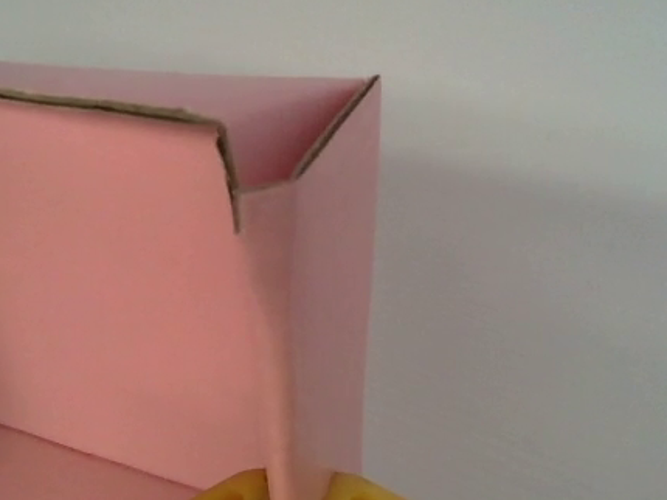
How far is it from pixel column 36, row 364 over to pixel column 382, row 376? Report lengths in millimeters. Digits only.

152

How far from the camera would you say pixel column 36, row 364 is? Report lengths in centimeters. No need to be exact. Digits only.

15

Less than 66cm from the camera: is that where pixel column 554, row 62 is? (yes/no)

Yes

